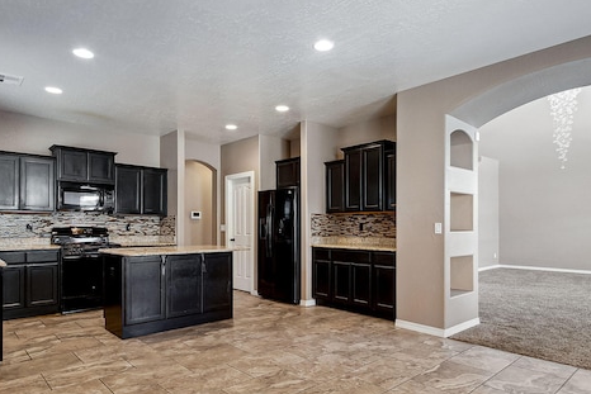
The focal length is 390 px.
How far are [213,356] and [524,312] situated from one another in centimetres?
446

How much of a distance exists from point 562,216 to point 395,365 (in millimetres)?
8941

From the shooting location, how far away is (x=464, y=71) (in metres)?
4.17

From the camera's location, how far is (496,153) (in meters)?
11.2

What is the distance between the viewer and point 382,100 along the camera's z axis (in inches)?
203

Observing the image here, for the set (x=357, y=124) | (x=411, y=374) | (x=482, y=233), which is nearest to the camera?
(x=411, y=374)

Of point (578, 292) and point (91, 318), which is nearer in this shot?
point (91, 318)

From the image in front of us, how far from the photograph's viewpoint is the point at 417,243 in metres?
4.53

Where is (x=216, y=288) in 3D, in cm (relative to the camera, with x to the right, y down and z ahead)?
(-99, 115, 475)

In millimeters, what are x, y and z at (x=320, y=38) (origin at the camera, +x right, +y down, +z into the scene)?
(214, -1370, 3473)

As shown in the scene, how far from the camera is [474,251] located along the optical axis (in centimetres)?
487

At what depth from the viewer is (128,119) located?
6030 mm

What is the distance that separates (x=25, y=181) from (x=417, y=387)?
5.62m

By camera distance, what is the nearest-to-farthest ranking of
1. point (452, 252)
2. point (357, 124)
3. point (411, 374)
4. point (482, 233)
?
1. point (411, 374)
2. point (452, 252)
3. point (357, 124)
4. point (482, 233)

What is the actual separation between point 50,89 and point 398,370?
4947mm

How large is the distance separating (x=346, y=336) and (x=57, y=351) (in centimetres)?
295

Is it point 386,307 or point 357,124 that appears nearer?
point 386,307

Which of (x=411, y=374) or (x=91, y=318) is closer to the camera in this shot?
(x=411, y=374)

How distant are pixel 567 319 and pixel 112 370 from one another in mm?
5432

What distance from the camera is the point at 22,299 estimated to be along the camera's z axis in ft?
16.2

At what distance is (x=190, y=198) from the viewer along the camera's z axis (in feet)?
29.3

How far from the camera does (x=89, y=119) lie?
236 inches

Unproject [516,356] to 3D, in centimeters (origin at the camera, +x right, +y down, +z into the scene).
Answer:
(210, 152, 360)
